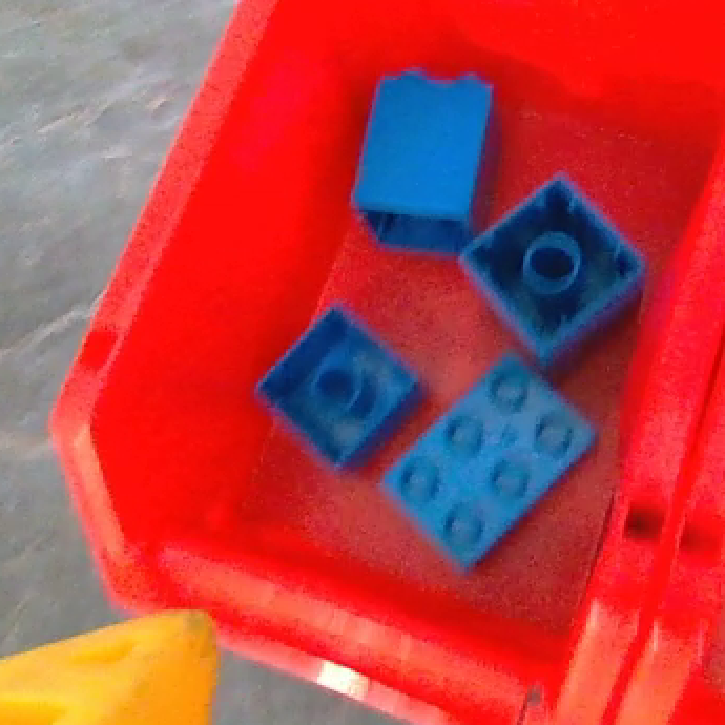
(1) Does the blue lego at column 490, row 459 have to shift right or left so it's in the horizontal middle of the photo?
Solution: left
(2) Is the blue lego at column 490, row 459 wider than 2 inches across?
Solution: Nope.
